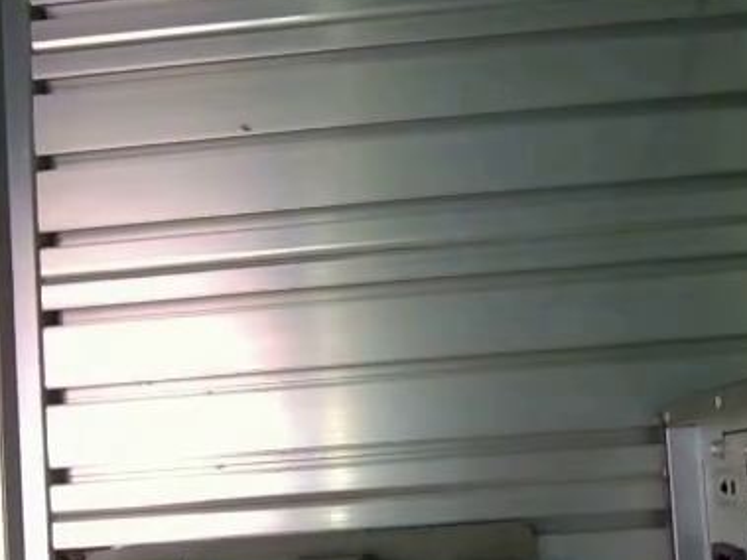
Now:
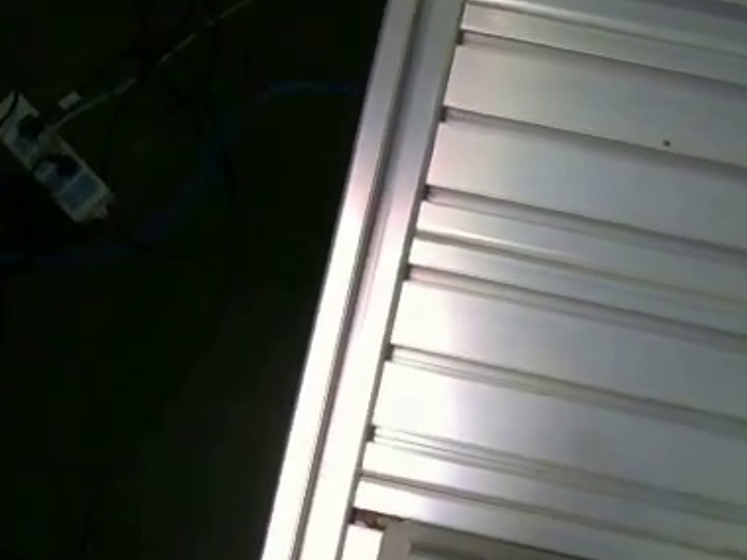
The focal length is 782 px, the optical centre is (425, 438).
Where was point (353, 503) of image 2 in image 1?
[53, 546]
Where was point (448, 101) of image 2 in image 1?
[42, 148]
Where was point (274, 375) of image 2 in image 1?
hidden
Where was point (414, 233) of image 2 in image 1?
[43, 280]
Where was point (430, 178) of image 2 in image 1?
[46, 225]
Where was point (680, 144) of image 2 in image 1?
[264, 125]
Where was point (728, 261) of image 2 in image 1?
[336, 219]
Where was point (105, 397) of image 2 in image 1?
hidden
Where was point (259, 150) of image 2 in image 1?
hidden
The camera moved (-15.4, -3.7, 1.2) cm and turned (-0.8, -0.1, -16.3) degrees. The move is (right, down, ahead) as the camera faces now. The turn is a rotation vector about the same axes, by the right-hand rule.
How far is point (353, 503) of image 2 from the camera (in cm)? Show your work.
In image 1: (53, 546)
Lens distortion: small
Without the rotation = (53, 546) rotated by (0.8, 0.1, 16.3) degrees = (41, 427)
Shift in x = 41 - 353 = -312 px
Pixels from centre = 41 - 425 = -384 px
Depth = (focal length * move right - pixels from centre * move ahead) / shift = (782 * (-15.4) - (-384) * 1.2) / (-312) = (-12042.8 - (-460.8)) / (-312) = -11582 / (-312) = 37.1 cm
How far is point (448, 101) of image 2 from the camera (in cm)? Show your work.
In image 1: (42, 148)
Lens distortion: small
Without the rotation = (42, 148) rotated by (0.8, 0.1, 16.3) degrees = (140, 39)
Shift in x = 140 - 448 = -308 px
Pixels from centre = 140 - 425 = -285 px
Depth = (focal length * move right - pixels from centre * move ahead) / shift = (782 * (-15.4) - (-285) * 1.2) / (-308) = (-12042.8 - (-342)) / (-308) = -11700.8 / (-308) = 38.0 cm
